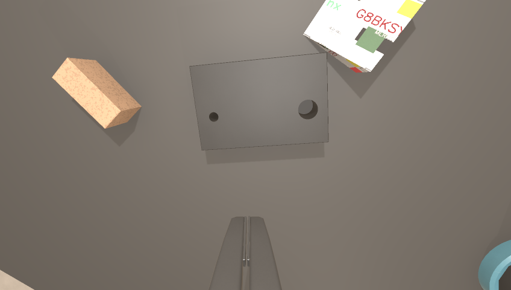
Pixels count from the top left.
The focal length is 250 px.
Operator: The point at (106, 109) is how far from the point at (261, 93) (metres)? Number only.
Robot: 0.153
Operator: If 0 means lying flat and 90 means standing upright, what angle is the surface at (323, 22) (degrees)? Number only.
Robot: 32
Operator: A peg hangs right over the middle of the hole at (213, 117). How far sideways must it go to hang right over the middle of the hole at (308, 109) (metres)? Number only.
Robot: 0.091
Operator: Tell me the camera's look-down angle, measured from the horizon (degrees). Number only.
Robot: 74
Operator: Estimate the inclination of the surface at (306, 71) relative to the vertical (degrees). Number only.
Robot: 90
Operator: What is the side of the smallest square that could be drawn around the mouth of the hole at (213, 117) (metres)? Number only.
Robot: 0.009
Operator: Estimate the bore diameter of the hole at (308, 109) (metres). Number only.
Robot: 0.018
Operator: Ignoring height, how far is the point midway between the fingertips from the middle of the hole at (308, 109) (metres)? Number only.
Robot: 0.066
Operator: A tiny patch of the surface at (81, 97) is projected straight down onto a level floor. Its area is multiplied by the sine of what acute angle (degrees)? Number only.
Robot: 90
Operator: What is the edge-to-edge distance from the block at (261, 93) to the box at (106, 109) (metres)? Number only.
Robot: 0.073
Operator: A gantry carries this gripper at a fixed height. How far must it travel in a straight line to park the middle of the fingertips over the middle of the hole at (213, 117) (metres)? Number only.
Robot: 0.061
